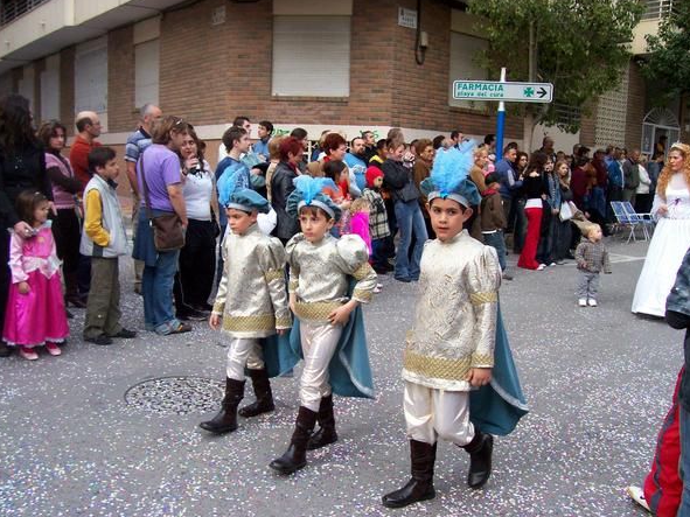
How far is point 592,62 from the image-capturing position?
42.8 ft

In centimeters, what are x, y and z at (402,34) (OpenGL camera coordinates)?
(111, 435, -1305)

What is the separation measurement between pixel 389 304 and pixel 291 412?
337 centimetres

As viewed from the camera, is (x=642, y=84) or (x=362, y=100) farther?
(x=642, y=84)

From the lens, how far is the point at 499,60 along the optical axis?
14.0 meters

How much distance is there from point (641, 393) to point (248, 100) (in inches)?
400

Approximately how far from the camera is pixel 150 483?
11.4 feet

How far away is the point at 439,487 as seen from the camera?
352 cm

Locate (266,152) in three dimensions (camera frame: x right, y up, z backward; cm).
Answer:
(-111, 150, -951)

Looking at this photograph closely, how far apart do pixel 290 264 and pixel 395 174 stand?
200 inches

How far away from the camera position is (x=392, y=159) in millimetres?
8949

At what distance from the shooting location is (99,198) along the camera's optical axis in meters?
5.82

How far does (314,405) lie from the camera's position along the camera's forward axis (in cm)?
370

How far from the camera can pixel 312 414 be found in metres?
3.69

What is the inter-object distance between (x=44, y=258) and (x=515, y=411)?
4.03 meters

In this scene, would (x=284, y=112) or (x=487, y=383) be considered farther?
(x=284, y=112)

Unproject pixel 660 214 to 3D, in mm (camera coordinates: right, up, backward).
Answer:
(3463, 487, -7390)

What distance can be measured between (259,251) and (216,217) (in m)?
3.31

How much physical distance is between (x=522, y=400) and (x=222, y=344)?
3.19m

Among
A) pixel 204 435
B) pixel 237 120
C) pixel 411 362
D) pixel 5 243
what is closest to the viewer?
pixel 411 362

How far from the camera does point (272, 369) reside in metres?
4.30

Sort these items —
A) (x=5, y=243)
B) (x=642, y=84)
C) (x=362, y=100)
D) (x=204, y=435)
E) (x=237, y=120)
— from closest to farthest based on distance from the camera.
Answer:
1. (x=204, y=435)
2. (x=5, y=243)
3. (x=237, y=120)
4. (x=362, y=100)
5. (x=642, y=84)

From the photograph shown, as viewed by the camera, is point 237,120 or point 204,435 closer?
point 204,435
